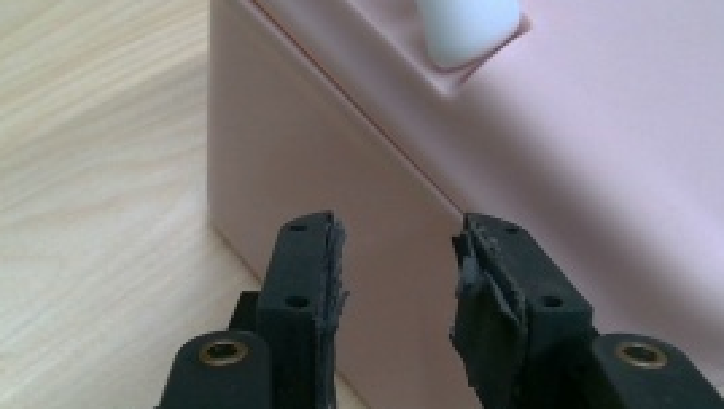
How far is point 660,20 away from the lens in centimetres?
12.6

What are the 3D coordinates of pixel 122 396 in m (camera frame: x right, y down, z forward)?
(-0.084, 0.068, 0.200)

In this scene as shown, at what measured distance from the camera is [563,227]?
9.6 centimetres

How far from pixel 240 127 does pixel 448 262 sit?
0.084 meters

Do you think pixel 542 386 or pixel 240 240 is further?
pixel 240 240

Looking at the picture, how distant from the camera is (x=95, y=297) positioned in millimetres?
216

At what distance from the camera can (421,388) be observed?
182 millimetres

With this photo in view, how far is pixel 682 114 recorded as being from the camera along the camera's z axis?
115mm

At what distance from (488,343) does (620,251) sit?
0.037m

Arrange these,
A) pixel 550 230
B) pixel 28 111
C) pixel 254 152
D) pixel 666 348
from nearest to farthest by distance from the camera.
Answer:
1. pixel 666 348
2. pixel 550 230
3. pixel 254 152
4. pixel 28 111

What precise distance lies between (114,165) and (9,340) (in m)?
0.082

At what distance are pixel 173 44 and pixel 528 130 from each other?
230 mm

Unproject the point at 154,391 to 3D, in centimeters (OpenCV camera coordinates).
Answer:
(-7.4, 6.7, 20.4)

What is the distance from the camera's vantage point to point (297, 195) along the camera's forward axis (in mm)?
173

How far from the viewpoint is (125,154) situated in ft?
0.822

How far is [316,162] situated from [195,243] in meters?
0.102

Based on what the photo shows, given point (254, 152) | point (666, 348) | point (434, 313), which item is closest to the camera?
point (666, 348)

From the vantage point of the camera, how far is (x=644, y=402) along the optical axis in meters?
0.060

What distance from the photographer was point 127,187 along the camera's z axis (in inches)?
9.57

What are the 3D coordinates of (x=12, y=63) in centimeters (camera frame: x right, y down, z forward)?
(-15.7, -6.3, 26.1)

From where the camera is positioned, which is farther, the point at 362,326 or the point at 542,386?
the point at 362,326
